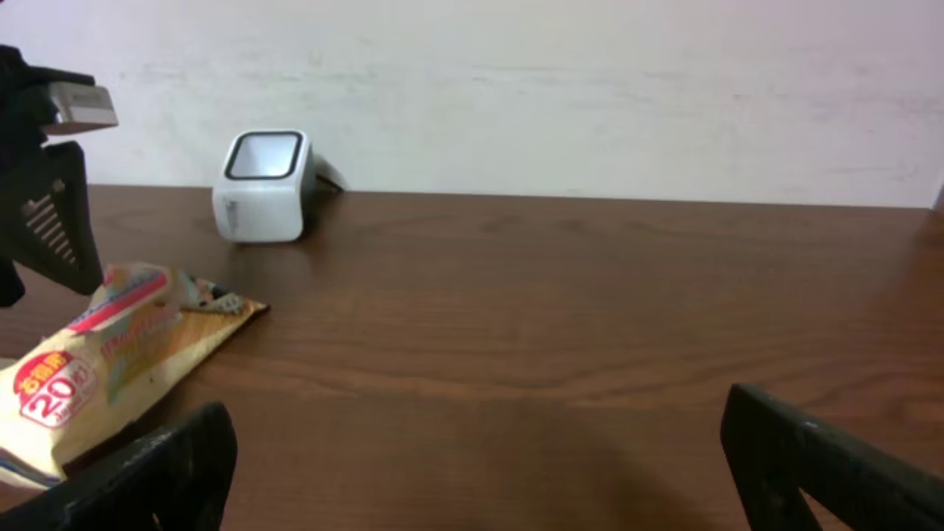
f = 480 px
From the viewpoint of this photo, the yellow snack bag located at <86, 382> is 10 inches away.
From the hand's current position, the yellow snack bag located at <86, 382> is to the left.
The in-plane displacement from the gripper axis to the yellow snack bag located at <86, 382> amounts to 8 inches to the left and 3 inches down.
